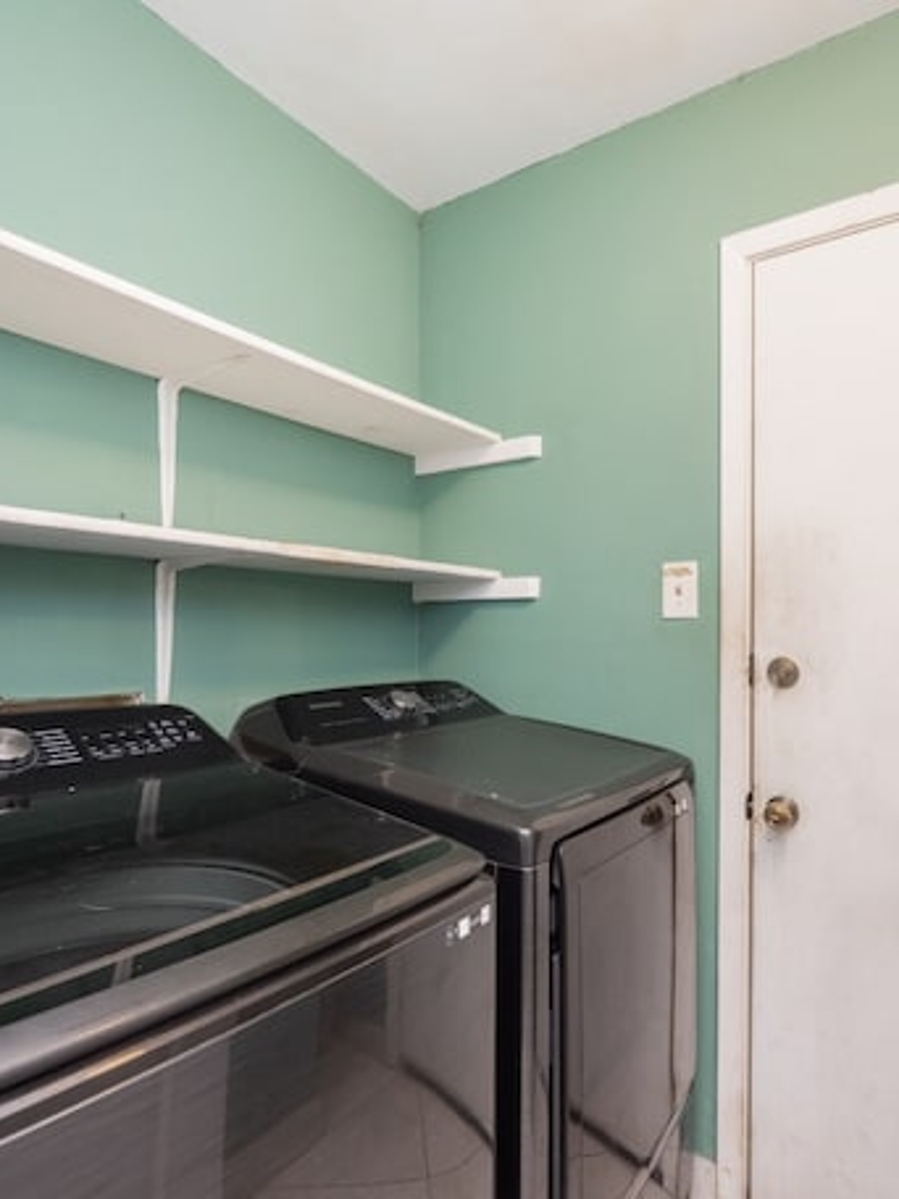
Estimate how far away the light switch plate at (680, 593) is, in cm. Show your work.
Edges: (680, 561), (680, 620)
Physical span ≈ 14.3 cm
Span in the image = 620 − 561 = 59 px
Focal length ≈ 680 px
Depth = focal length × physical span ÷ span in the image = 680 × 14.3 ÷ 59 = 164.8 cm
